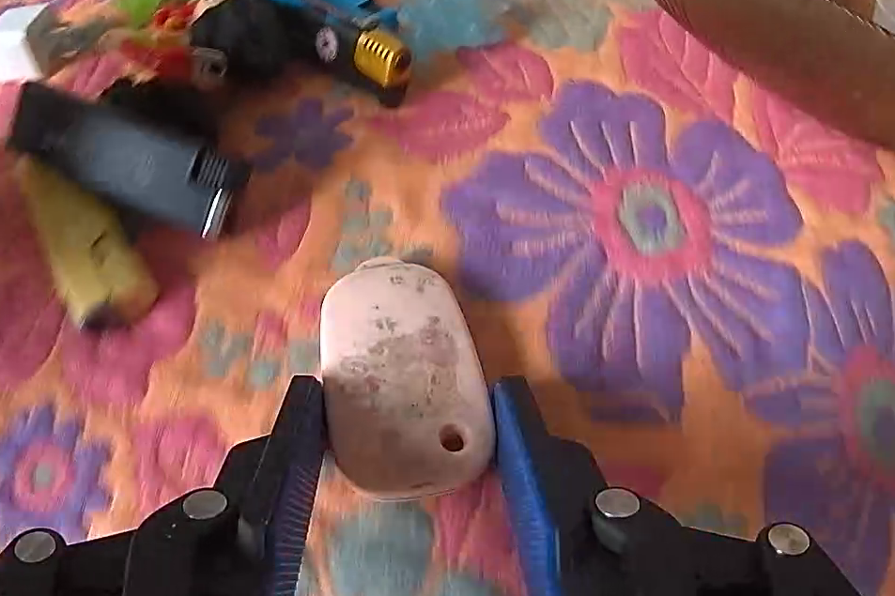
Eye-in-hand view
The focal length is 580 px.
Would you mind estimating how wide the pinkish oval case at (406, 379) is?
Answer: 1.3 inches
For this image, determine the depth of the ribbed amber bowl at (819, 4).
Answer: 4.3 inches
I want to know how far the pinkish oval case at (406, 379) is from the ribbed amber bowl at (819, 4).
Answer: 5.5 inches
